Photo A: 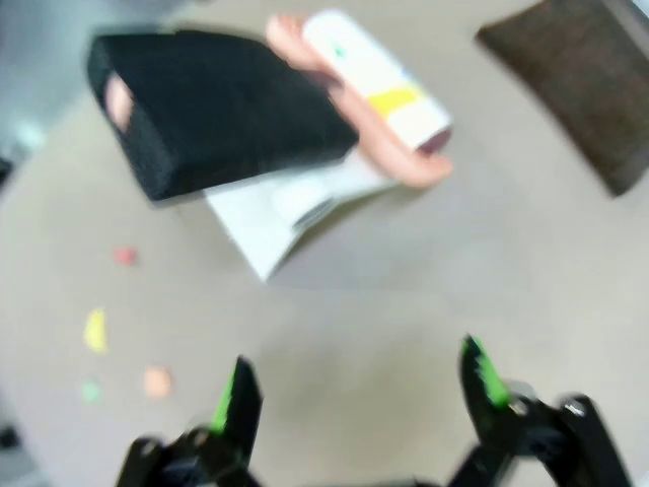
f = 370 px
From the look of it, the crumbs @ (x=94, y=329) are 25.6 cm from the camera.
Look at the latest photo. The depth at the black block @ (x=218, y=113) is 10.3 cm.
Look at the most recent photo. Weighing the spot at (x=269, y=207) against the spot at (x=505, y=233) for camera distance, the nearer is the spot at (x=269, y=207).
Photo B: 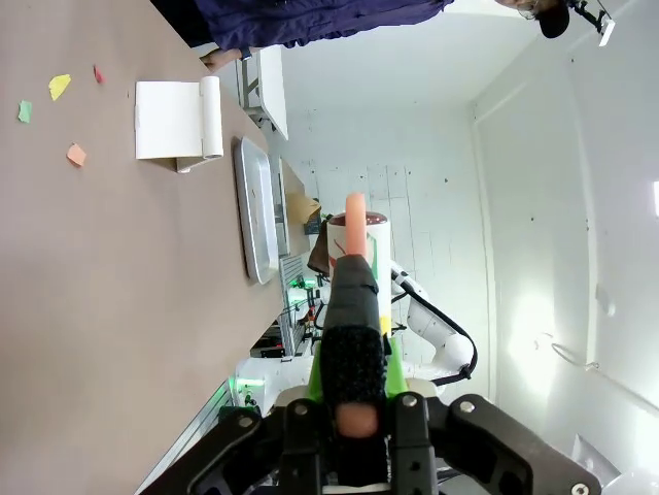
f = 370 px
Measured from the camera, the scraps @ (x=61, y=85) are 23.9 cm away.
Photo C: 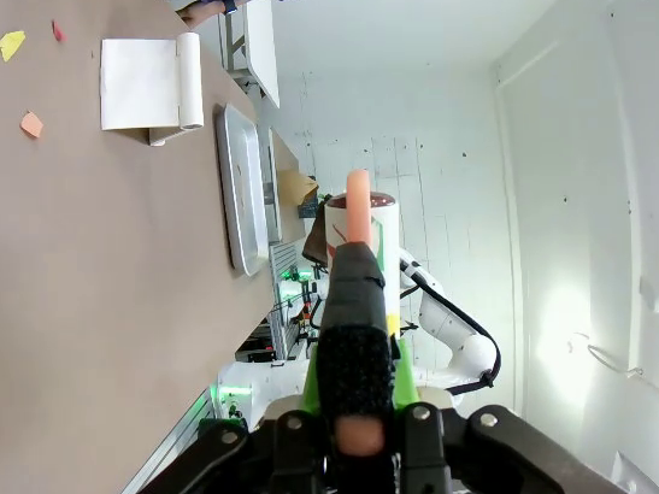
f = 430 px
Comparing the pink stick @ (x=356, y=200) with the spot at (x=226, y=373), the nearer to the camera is the pink stick @ (x=356, y=200).
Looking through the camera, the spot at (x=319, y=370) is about 10.9 cm away.
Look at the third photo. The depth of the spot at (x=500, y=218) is 395.8 cm.
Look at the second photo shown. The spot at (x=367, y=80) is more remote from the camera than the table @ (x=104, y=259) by 300.9 cm.
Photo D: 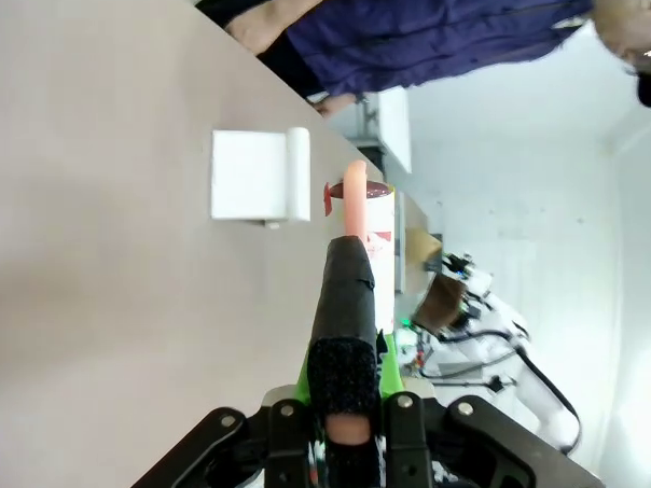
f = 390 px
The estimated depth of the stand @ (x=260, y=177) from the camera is 44.3 cm.
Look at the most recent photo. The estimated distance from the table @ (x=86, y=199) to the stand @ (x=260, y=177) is 21.1 cm.
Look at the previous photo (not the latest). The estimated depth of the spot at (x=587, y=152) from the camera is 240.7 cm.
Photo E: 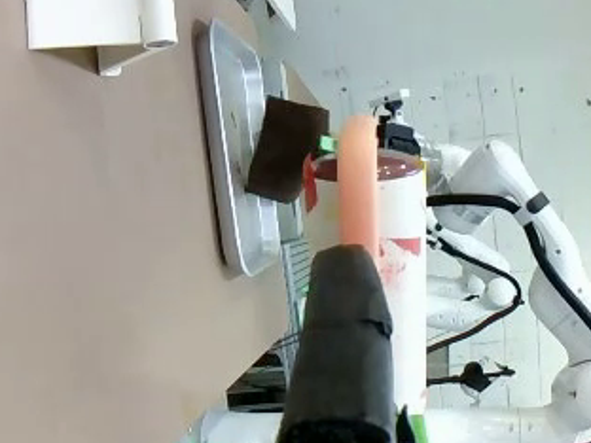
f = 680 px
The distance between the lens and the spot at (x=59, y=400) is 44.9 cm.
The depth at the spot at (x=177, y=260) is 72.9 cm.
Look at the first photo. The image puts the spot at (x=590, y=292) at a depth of 21.8 cm.
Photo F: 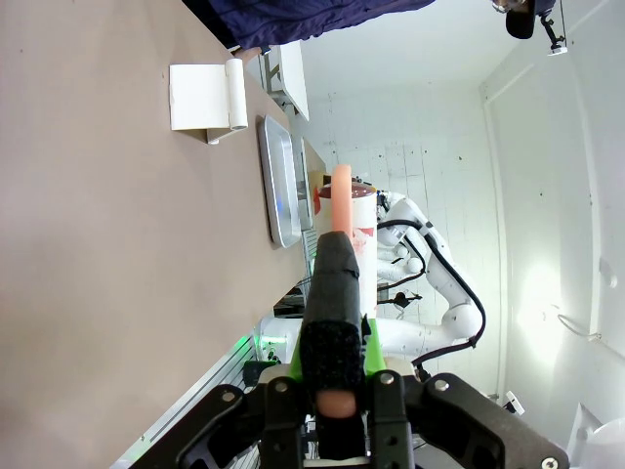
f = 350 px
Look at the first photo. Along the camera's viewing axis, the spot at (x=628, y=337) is 21.3 cm out.
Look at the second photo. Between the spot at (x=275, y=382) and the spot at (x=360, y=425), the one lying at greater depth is the spot at (x=275, y=382).
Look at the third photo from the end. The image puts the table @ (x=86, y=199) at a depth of 27.2 cm.
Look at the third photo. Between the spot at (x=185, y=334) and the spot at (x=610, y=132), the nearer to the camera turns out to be the spot at (x=185, y=334).
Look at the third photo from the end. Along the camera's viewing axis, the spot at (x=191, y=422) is 37.1 cm out.
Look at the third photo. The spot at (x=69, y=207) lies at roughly 33.4 cm from the camera.
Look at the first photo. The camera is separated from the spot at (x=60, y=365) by 25.9 cm.
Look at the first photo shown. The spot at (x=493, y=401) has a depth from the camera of 9.5 cm.
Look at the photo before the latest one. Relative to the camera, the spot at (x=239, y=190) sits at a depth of 100.6 cm.
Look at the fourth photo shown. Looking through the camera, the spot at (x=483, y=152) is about 391.9 cm away.
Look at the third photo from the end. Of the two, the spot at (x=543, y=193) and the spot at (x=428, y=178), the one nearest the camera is the spot at (x=543, y=193).
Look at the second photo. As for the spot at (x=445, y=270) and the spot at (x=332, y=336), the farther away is the spot at (x=445, y=270).
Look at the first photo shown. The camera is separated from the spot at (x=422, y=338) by 23.0 cm.
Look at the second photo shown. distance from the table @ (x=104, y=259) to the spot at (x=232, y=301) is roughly 40.3 cm
